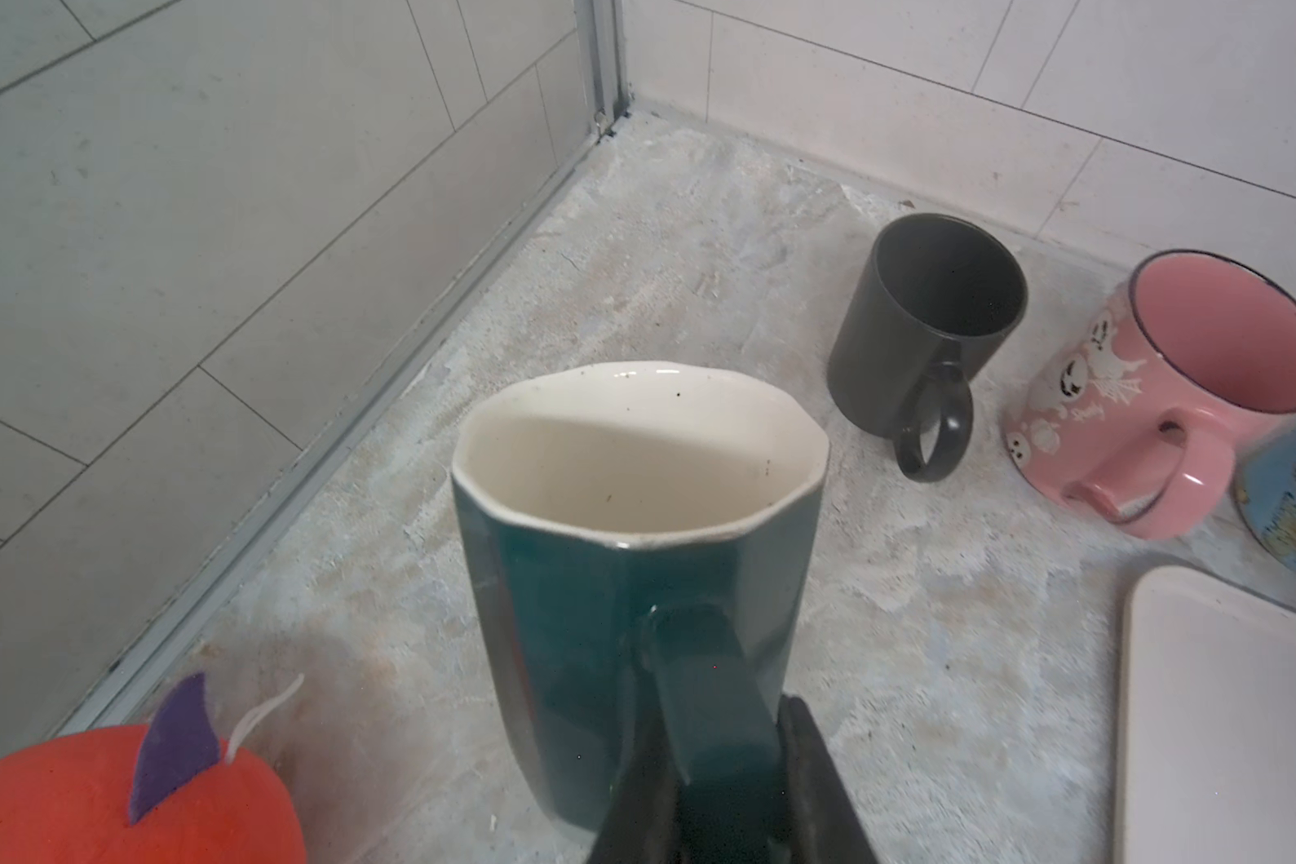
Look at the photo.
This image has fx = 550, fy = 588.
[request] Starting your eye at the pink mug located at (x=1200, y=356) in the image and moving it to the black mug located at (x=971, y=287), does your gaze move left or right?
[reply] left
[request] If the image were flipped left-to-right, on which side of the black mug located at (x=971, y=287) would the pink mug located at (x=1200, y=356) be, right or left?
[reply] left
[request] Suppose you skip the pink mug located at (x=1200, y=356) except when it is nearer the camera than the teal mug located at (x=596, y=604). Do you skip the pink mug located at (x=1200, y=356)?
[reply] yes
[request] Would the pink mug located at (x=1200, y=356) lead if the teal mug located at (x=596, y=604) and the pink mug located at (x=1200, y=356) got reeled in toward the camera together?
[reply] no
